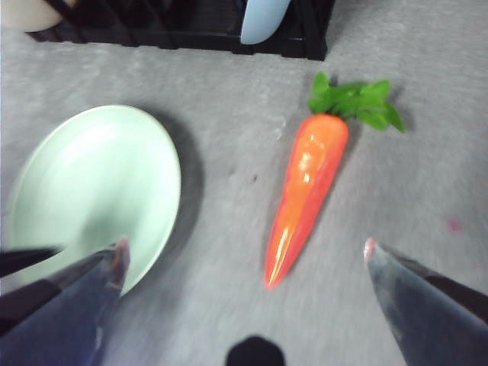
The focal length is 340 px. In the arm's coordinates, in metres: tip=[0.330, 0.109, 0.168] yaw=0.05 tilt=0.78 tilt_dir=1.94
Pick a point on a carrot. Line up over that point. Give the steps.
Carrot: pixel (306, 191)
Where the gripper would land: (304, 281)
Error right in the picture ≈ 0.010 m
Error up in the picture ≈ 0.062 m
Picture right, in the arm's axes = (cos(yaw), sin(yaw)) = (cos(0.05), sin(0.05)) = (0.999, 0.050)
Picture up, in the arm's axes = (-sin(yaw), cos(yaw)) = (-0.050, 0.999)
Move = error right × picture right + error up × picture up = 0.010 × (0.999, 0.050) + 0.062 × (-0.050, 0.999) = (0.007, 0.062) m
Goal = tip + move = (0.330, 0.109) + (0.007, 0.062) = (0.337, 0.171) m
Length of the move = √(0.007² + 0.062²) = 0.062 m
Lined up before moving (within 0.02 m)? 0.062 ≥ 0.02, so no
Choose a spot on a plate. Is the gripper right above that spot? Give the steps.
Plate: pixel (92, 191)
Where the gripper would land: (304, 281)
Error right in the picture ≈ -0.215 m
Error up in the picture ≈ 0.093 m
Picture right, in the arm's axes = (cos(yaw), sin(yaw)) = (cos(0.05), sin(0.05)) = (0.999, 0.050)
Picture up, in the arm's axes = (-sin(yaw), cos(yaw)) = (-0.050, 0.999)
Move = error right × picture right + error up × picture up = -0.215 × (0.999, 0.050) + 0.093 × (-0.050, 0.999) = (-0.219, 0.082) m
Goal = tip + move = (0.330, 0.109) + (-0.219, 0.082) = (0.111, 0.191) m
Length of the move = √((-0.219)² + 0.082²) = 0.234 m
Lined up (within 0.02 m)? 0.234 ≥ 0.02, so no
